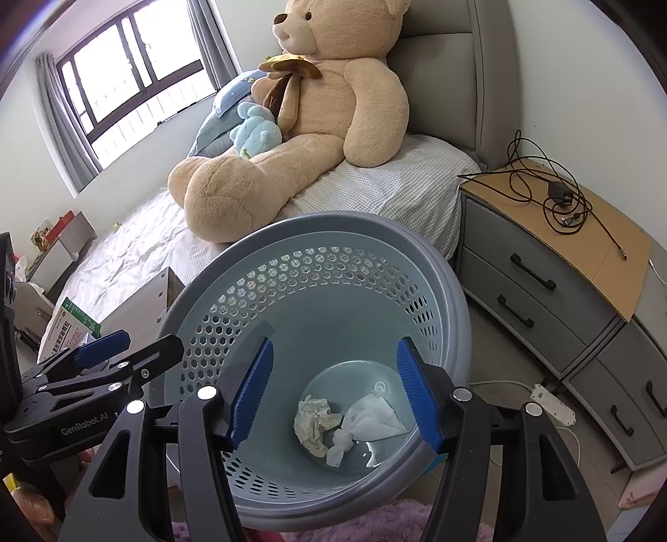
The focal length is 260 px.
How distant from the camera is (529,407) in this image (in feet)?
0.199

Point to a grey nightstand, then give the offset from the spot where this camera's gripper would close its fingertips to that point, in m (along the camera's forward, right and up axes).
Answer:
[542,292], offset (0.310, 0.468, 0.019)

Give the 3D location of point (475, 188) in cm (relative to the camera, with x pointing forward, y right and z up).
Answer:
(50.7, 32.9, 22.6)

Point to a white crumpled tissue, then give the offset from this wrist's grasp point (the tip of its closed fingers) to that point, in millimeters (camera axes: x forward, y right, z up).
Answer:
[371,421], offset (192, 50, -156)

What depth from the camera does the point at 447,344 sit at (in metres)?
0.122

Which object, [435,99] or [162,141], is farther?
[162,141]

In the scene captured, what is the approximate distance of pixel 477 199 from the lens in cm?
49.9

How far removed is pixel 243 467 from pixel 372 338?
23.0 cm

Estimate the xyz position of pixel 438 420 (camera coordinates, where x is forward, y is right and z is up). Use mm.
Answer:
(67, 32, -42)

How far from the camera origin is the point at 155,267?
57.2cm

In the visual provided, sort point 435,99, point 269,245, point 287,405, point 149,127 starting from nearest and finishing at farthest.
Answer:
1. point 269,245
2. point 287,405
3. point 435,99
4. point 149,127

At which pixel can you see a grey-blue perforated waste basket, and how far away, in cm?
[442, 267], 15.5 cm

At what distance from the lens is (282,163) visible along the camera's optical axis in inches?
21.41

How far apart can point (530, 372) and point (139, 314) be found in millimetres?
928

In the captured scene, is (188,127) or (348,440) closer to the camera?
(348,440)

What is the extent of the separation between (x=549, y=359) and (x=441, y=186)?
0.536m

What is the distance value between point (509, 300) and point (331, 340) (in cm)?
50.1

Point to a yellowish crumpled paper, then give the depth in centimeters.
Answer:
[315,423], 32.9 centimeters

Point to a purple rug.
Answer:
(396,517)

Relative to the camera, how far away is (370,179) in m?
0.554

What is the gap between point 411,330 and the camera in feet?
0.804

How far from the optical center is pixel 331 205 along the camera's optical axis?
0.531m

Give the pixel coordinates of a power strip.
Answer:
[550, 402]
